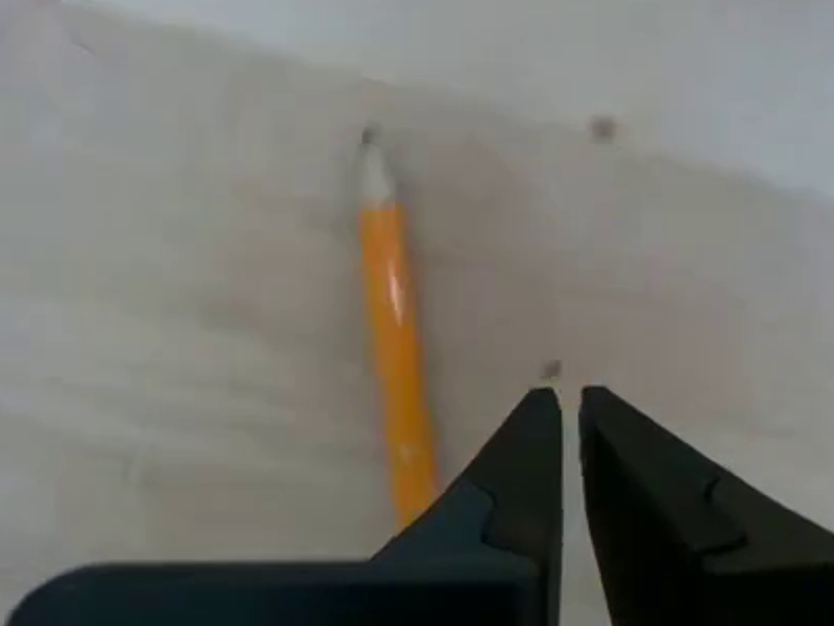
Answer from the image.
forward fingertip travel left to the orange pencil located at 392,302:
1.2 cm
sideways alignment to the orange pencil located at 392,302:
left: 2.9 cm
